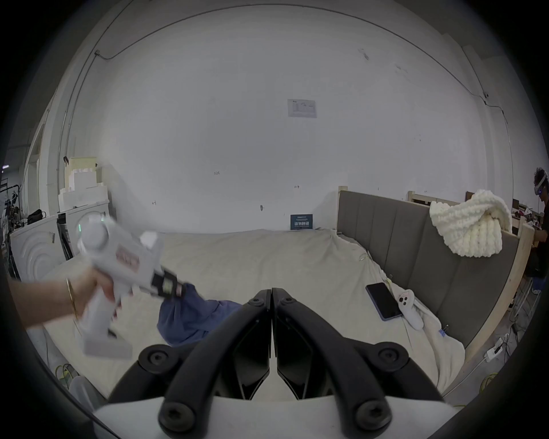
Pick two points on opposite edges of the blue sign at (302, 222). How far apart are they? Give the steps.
Real size ≈ 17.4 cm
Edge pixels: (290, 222), (312, 222)
Size in pixels = 312 - 290 = 22 px
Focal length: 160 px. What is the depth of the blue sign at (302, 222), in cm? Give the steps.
Distance = focal length × real size / size in pixels = 160 × 17.4 / 22 = 126.5 cm
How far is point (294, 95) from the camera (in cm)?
102.9
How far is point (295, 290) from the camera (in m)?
0.52
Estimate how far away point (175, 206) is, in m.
1.21
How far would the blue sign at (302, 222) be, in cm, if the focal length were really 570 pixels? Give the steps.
Distance = focal length × real size / size in pixels = 570 × 17.4 / 22 = 450.8 cm
